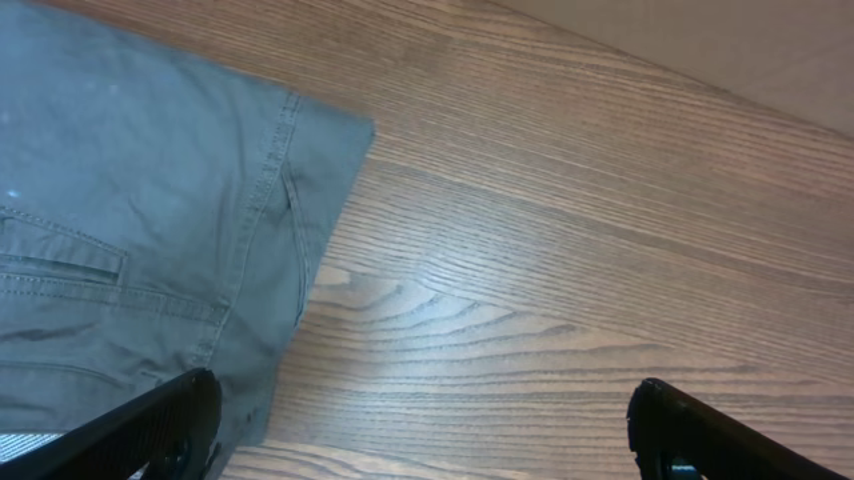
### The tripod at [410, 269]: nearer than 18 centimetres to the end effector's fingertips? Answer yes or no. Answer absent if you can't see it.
absent

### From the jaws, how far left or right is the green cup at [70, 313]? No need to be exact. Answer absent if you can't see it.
absent

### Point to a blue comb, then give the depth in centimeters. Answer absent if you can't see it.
absent

